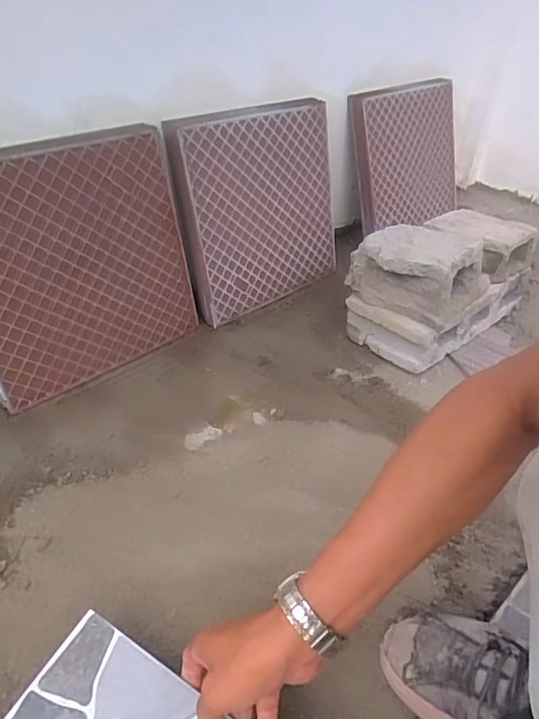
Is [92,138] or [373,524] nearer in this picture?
[373,524]

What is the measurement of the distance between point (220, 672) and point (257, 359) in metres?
0.618

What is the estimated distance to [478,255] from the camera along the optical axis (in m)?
0.859

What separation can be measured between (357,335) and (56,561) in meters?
0.649

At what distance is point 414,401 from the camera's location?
865mm

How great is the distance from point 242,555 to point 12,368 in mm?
494

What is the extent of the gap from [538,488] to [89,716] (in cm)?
41.7

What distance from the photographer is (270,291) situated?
1.069 metres

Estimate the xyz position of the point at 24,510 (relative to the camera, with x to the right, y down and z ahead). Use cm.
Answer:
(-34.0, 21.1, 67.8)

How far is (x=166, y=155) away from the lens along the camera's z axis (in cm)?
83.0

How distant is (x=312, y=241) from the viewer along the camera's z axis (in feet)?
3.575

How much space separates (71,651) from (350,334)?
716mm

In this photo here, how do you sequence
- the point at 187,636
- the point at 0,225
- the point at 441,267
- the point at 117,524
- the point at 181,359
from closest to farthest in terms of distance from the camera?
the point at 187,636
the point at 117,524
the point at 0,225
the point at 441,267
the point at 181,359

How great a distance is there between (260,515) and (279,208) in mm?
642

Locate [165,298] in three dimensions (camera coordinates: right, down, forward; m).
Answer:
(-0.198, -0.116, 0.930)

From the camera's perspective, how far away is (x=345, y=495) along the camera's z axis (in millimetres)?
637

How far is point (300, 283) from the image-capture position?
1.116 meters

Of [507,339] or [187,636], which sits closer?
[187,636]

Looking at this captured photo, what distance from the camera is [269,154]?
93.7 cm

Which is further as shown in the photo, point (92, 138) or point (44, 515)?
point (92, 138)

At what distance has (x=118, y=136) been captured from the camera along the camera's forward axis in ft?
2.542

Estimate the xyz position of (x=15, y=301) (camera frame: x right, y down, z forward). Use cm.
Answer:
(-39.9, -9.2, 76.6)

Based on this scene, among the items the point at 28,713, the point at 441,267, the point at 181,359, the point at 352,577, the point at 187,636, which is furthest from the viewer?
the point at 181,359
